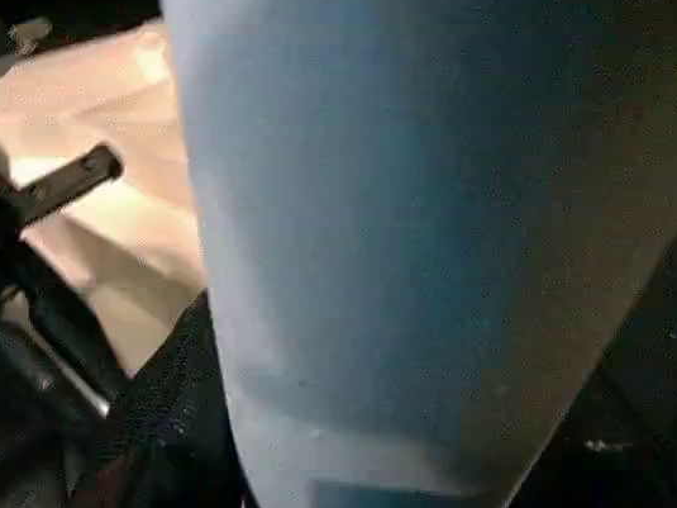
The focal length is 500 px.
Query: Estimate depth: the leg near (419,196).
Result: 4.0 centimetres.
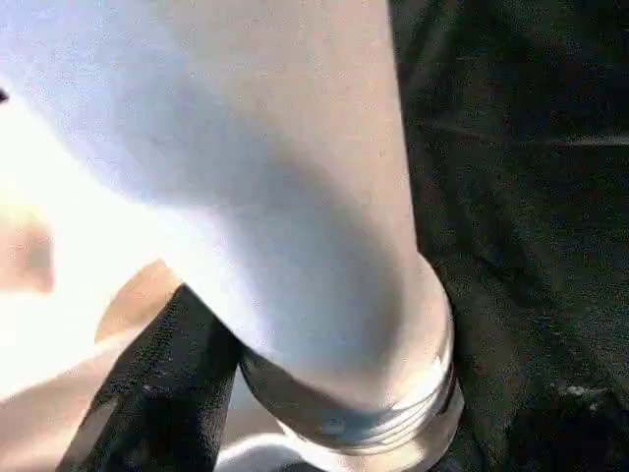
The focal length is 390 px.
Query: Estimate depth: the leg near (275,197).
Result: 5.0 centimetres.
